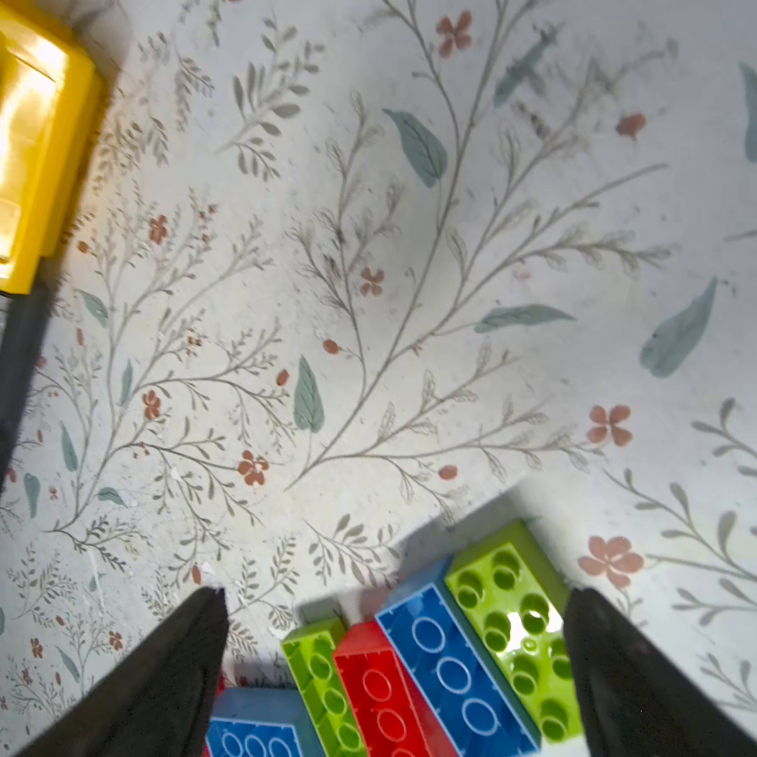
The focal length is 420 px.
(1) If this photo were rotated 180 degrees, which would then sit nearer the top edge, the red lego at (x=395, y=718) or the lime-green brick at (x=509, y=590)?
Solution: the red lego
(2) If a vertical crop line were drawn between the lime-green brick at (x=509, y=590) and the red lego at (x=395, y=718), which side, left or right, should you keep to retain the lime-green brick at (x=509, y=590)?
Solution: right
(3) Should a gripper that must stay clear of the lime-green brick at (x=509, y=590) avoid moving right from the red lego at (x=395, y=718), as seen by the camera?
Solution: yes
